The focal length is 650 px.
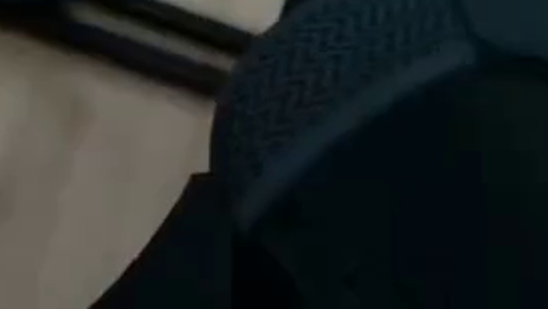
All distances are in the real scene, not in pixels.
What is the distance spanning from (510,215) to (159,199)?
1.146ft

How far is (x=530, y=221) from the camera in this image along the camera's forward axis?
12.3 centimetres

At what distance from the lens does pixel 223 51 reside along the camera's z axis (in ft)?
1.745

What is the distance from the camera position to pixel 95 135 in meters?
0.451

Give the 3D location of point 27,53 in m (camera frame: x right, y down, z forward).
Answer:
(-0.185, -0.075, 0.462)

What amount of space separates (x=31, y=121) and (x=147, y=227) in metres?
0.110

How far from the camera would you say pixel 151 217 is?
438mm

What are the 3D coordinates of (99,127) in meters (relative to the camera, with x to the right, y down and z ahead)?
(-0.127, -0.019, 0.458)

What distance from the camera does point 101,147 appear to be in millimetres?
448

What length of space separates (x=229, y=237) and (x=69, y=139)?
383 millimetres

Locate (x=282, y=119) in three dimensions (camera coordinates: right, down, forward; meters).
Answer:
(0.001, -0.005, 0.101)

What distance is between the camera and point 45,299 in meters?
0.375

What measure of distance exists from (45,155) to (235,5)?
0.225 metres

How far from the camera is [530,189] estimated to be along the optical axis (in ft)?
0.403

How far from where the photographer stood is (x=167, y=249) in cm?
7.6

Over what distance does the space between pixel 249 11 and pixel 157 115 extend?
14.1 centimetres

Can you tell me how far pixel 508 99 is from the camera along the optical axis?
11.7 centimetres

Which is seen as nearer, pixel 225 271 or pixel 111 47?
pixel 225 271

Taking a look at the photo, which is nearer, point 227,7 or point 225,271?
point 225,271
